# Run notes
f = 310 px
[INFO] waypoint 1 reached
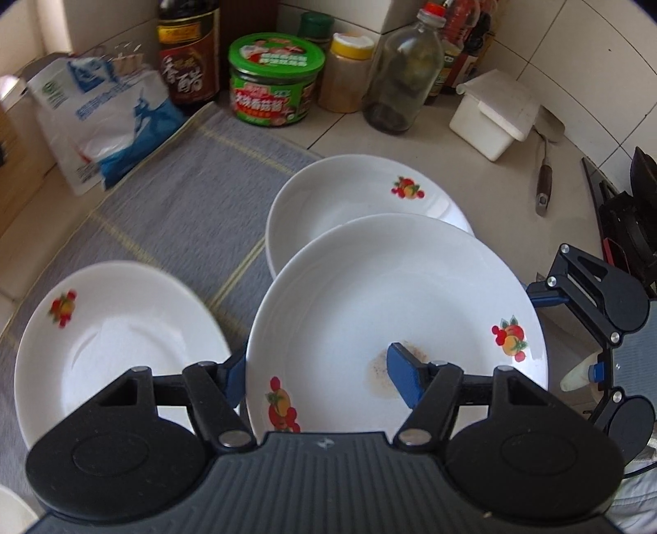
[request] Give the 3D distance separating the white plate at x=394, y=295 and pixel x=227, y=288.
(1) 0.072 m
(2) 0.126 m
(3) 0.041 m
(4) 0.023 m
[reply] (2)
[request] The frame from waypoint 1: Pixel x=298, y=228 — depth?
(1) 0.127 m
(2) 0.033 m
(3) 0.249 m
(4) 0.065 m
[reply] (3)
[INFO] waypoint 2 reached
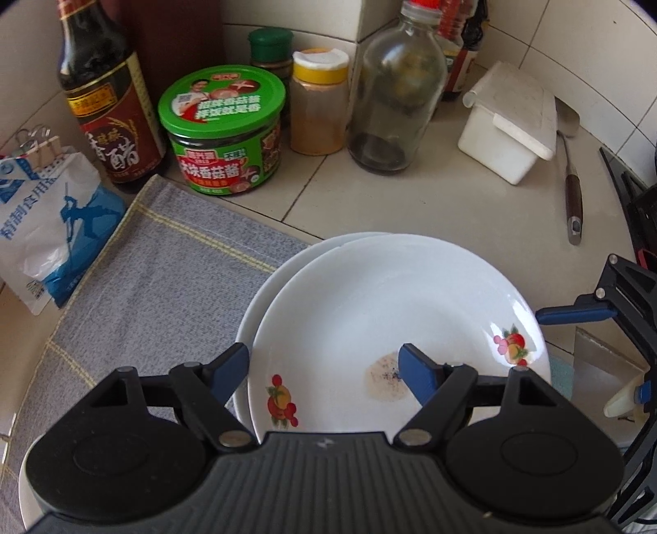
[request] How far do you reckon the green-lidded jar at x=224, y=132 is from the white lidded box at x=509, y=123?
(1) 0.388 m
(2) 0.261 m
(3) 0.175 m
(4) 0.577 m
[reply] (2)
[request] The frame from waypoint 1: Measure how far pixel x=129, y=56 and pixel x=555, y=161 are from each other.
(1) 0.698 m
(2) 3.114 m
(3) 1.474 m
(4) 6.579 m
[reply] (1)
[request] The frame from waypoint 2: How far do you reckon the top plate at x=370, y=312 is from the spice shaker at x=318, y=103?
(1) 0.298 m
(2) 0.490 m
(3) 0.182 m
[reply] (3)
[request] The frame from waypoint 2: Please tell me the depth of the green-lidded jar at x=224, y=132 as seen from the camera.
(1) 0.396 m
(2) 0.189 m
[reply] (2)
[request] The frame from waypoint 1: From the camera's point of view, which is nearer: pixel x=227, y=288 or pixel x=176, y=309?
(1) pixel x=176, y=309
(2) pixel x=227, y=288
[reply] (1)
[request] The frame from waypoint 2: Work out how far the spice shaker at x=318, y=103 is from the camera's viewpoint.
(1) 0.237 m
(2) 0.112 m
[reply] (1)
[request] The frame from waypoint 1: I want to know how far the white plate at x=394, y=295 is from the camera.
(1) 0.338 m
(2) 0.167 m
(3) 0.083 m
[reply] (2)
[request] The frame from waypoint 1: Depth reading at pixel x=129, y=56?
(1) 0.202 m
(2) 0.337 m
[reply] (1)
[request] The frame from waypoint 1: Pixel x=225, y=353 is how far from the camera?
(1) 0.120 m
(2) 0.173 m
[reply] (2)
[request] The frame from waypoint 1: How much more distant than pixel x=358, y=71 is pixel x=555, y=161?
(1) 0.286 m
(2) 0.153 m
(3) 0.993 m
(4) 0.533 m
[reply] (2)
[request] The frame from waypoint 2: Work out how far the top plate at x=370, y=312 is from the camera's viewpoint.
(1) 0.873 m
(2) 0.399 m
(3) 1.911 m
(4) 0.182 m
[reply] (4)
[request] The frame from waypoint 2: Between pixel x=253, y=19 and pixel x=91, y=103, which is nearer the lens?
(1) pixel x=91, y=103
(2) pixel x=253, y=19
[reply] (1)
